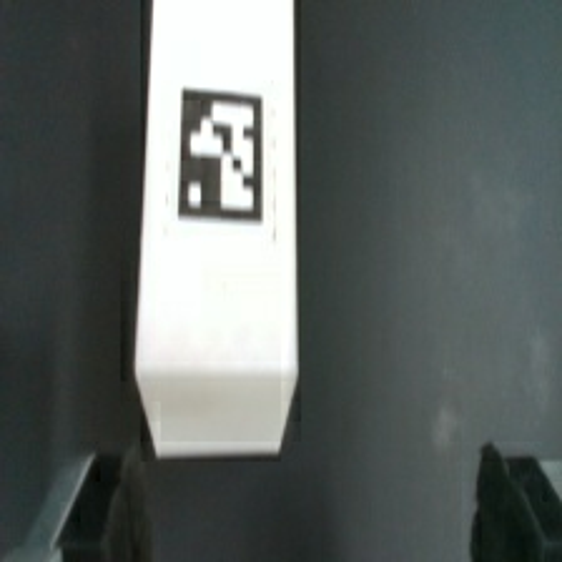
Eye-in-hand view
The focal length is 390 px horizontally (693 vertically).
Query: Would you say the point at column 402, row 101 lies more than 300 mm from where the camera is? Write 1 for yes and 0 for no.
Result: 0
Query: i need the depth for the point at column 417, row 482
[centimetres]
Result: approx. 12.5 cm
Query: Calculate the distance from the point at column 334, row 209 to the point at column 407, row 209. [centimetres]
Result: approx. 2.6 cm
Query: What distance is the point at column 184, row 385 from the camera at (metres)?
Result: approx. 0.088 m
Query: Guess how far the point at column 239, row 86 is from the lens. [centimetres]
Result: approx. 9.9 cm
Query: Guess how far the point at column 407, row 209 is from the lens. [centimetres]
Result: approx. 13.9 cm
